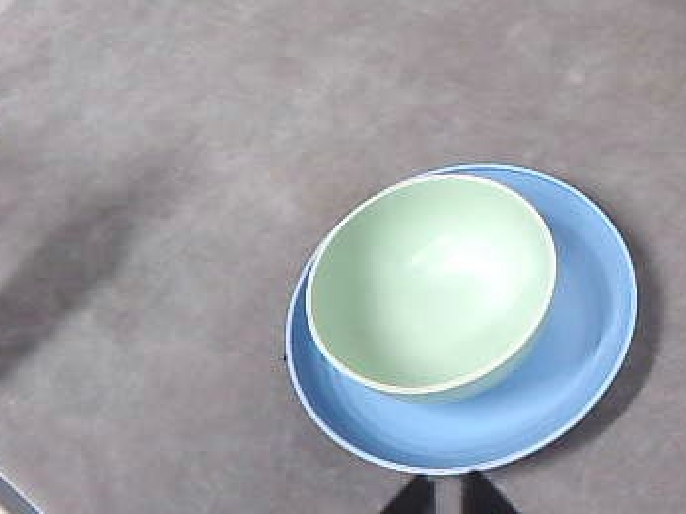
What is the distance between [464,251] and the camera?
511mm

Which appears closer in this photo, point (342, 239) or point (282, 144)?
point (342, 239)

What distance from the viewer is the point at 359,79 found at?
65.4 centimetres

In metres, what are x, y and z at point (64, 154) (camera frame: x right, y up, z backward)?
(-0.210, 0.077, -0.709)

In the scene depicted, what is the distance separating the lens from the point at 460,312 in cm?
50.1

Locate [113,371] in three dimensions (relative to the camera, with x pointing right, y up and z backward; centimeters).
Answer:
(-14.2, -7.2, -57.4)

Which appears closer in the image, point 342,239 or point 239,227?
point 342,239

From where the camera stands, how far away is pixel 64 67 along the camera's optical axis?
0.771 m

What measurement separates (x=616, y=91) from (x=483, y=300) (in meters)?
0.181

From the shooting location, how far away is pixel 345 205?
0.592 metres

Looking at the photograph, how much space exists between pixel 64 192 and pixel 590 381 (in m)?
0.421

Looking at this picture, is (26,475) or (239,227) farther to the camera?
(239,227)

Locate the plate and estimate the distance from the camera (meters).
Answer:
[582,337], 0.470 meters

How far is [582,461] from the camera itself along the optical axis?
44.1 centimetres

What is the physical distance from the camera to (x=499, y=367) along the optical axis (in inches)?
16.56

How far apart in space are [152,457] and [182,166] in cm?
22.5

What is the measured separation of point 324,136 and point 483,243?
178 mm

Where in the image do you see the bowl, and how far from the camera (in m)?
[430,282], 0.516 m

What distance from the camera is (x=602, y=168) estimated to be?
54.1 centimetres
